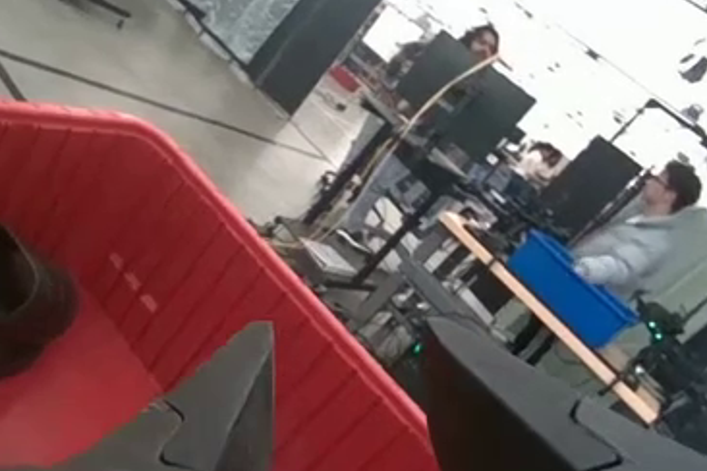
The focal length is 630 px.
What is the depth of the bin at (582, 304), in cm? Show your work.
Real size ~ 52.3 cm
Edge pixels: (521, 244), (615, 333)
Size in the image = sqrt((615 - 521)**2 + (333 - 244)**2) = 129 px
Depth = focal length * real size / size in the image = 630 * 52.3 / 129 = 255.4 cm
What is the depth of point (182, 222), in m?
0.662
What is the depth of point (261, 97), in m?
5.484
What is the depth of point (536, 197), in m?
3.491
